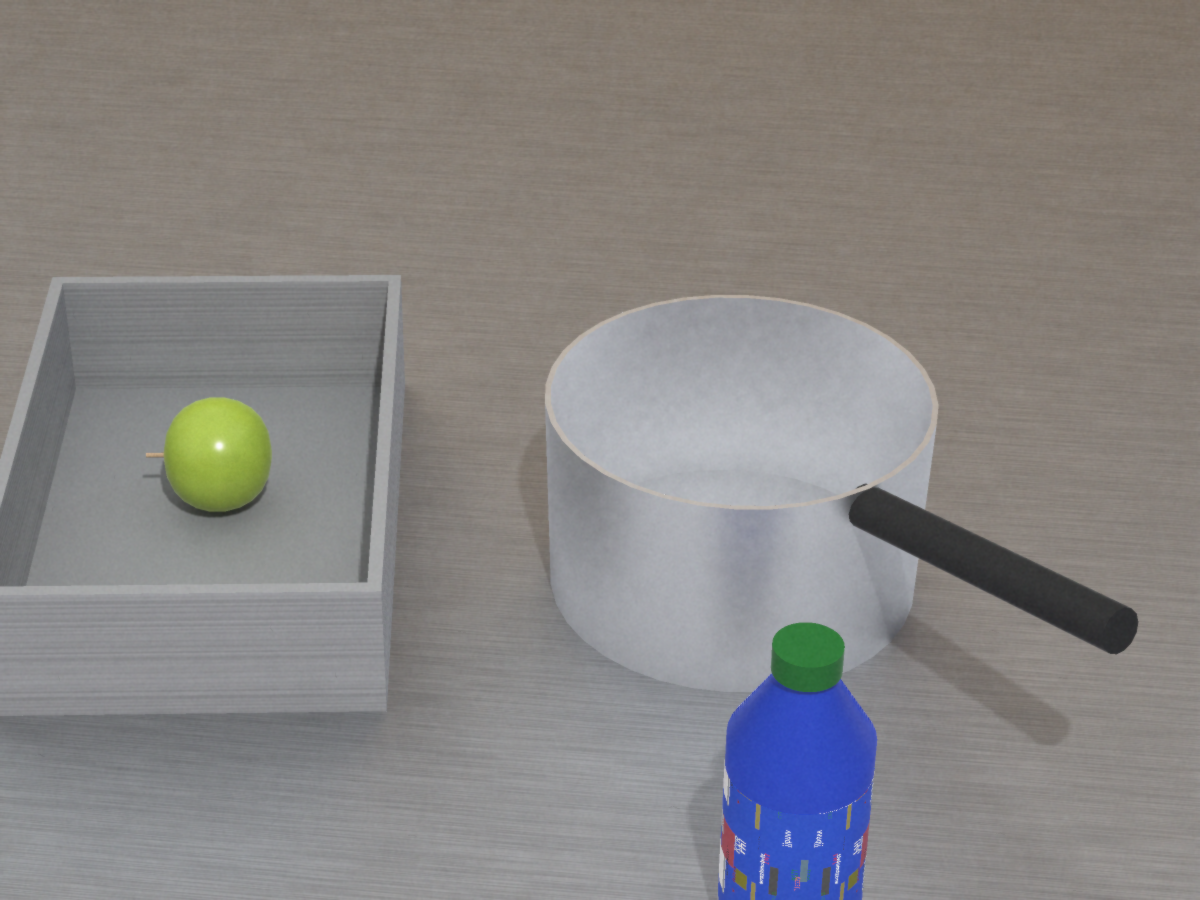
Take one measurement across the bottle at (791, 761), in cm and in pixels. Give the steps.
Physical size ≈ 6.2 cm
Opposite edges: (725, 758), (874, 766)
Apparent size = √((874 - 725)² + (766 - 758)²) = 149 px
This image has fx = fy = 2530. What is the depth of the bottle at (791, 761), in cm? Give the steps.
Depth = focal length · physical size / apparent size = 2530 · 6.2 / 149 = 105.3 cm
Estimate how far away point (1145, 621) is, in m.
1.325
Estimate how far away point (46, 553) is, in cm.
135.7
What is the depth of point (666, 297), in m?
1.592
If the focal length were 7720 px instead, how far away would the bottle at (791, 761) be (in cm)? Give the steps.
Depth = focal length · physical size / apparent size = 7720 · 6.2 / 149 = 321.2 cm
